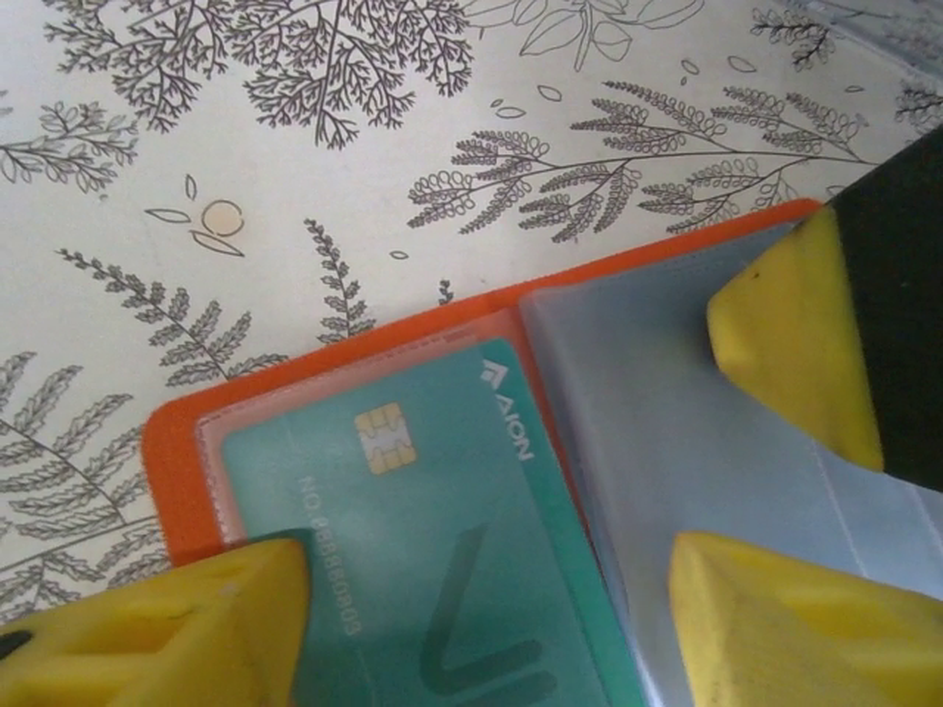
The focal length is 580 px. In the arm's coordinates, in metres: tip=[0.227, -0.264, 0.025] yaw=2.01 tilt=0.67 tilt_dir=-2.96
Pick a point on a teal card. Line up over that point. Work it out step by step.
Teal card: pixel (429, 547)
Spot straight below the gripper: (482, 560)
Offset right in the picture ≈ -0.009 m
Offset up in the picture ≈ 0.002 m
Picture right, in the arm's axes = (cos(yaw), sin(yaw)) = (cos(2.01), sin(2.01)) = (-0.425, 0.905)
Picture up, in the arm's axes = (-sin(yaw), cos(yaw)) = (-0.905, -0.425)
Move = offset right * picture right + offset up * picture up = -0.009 * (-0.425, 0.905) + 0.002 * (-0.905, -0.425) = (0.002, -0.009) m
Target = tip + move = (0.227, -0.264) + (0.002, -0.009) = (0.229, -0.273) m
Distance to move = sqrt(0.002^2 + (-0.009)^2) = 0.009 m
Already lined up (within 0.02 m)? 0.009 < 0.02, so yes
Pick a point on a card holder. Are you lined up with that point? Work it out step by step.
Card holder: pixel (174, 472)
Spot straight below the gripper: (482, 560)
Offset right in the picture ≈ -0.053 m
Offset up in the picture ≈ 0.015 m
Picture right, in the arm's axes = (cos(yaw), sin(yaw)) = (cos(2.01), sin(2.01)) = (-0.425, 0.905)
Picture up, in the arm's axes = (-sin(yaw), cos(yaw)) = (-0.905, -0.425)
Move = offset right * picture right + offset up * picture up = -0.053 * (-0.425, 0.905) + 0.015 * (-0.905, -0.425) = (0.009, -0.054) m
Target = tip + move = (0.227, -0.264) + (0.009, -0.054) = (0.236, -0.318) m
Distance to move = sqrt(0.009^2 + (-0.054)^2) = 0.055 m
Lined up (within 0.02 m)? 0.055 >= 0.02, so no
